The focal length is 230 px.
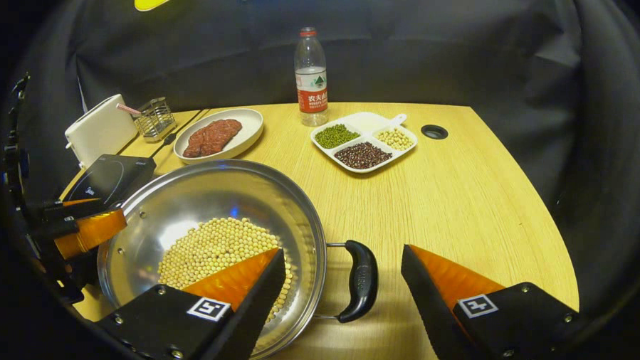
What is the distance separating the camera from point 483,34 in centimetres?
31.8

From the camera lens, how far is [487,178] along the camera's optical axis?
282 millimetres

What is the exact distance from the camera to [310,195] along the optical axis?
0.32 m

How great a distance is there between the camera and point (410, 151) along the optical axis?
0.36m

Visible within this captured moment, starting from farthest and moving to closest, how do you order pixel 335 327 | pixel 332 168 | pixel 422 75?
pixel 422 75 > pixel 332 168 > pixel 335 327

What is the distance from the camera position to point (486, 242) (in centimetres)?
20.6

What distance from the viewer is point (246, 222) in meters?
0.26

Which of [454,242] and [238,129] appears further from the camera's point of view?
[238,129]

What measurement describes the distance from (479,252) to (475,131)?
12.17 inches

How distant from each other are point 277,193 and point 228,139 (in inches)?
10.79

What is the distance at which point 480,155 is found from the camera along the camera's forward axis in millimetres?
323

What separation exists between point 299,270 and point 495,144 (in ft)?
1.37

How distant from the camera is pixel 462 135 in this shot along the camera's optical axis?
375mm

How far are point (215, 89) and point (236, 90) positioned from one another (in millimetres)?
75

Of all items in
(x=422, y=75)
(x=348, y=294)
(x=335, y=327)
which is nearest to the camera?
(x=335, y=327)

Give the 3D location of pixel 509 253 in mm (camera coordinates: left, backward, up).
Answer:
(-215, -185, -106)

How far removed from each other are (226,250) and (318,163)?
0.687 ft

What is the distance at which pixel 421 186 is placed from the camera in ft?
0.97

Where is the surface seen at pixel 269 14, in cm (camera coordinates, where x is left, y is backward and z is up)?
(13.5, -40.2, 44.3)

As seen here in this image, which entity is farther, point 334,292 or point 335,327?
point 334,292

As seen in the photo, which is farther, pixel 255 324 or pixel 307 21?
pixel 307 21

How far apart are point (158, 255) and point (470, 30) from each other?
74.5 cm

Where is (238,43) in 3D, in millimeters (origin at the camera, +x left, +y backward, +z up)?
(224, -465, 392)
